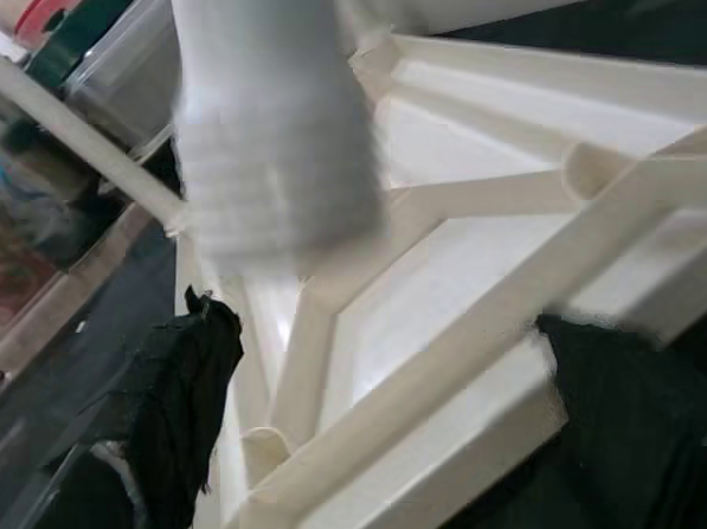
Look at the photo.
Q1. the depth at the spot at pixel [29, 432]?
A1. Its depth is about 56.9cm.

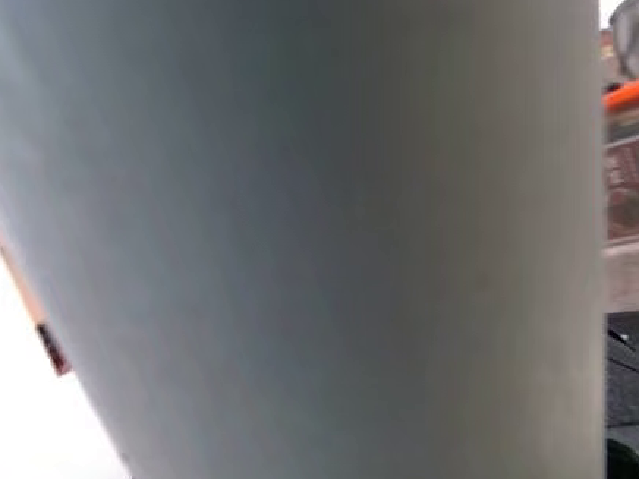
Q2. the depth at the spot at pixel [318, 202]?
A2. Its depth is about 4.6cm.

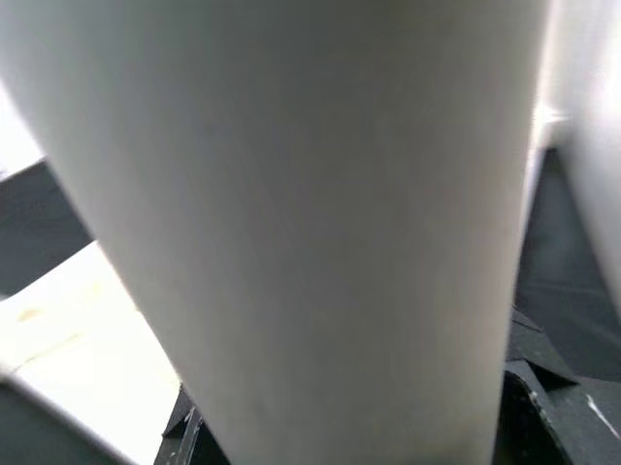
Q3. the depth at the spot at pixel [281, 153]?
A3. Its depth is about 4.3cm.

